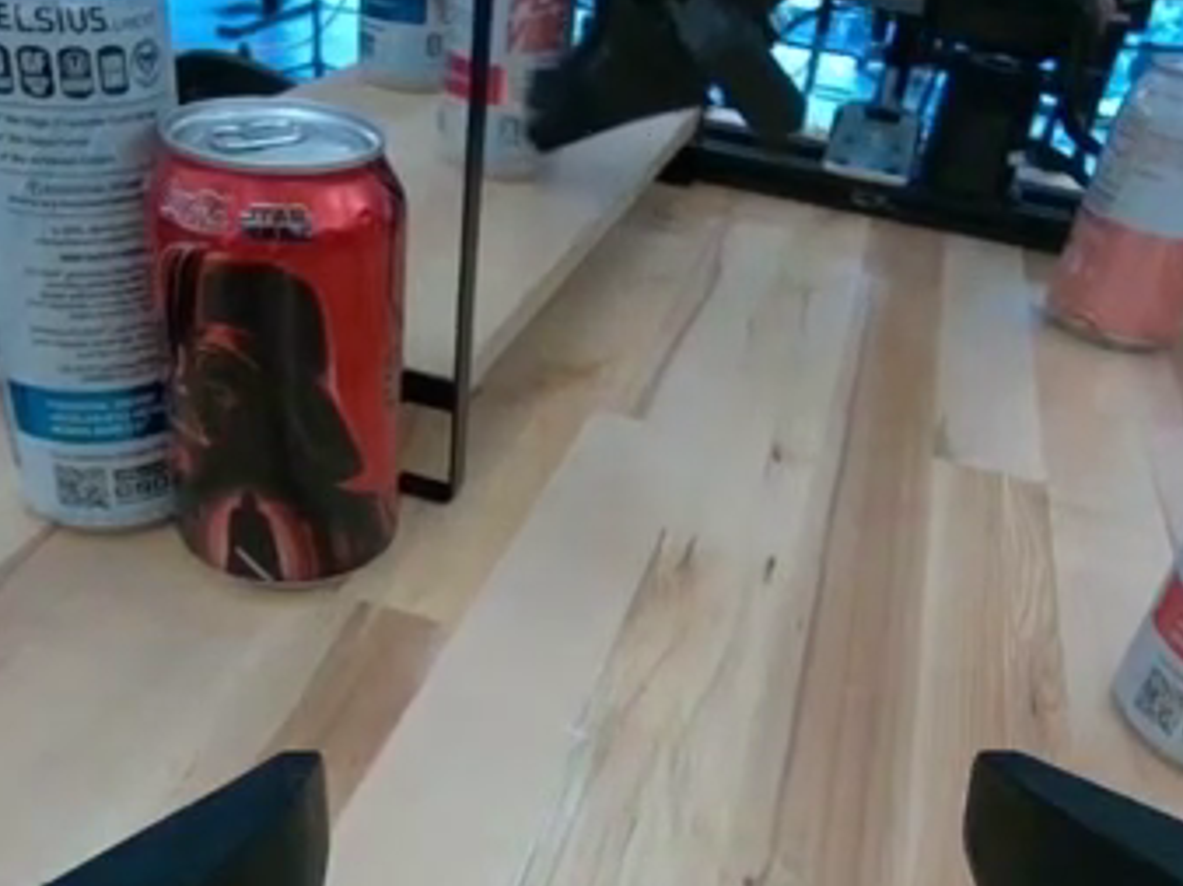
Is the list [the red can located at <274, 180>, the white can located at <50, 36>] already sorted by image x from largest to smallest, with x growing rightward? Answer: yes
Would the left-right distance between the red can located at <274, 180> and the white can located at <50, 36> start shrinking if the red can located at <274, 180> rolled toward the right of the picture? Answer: no
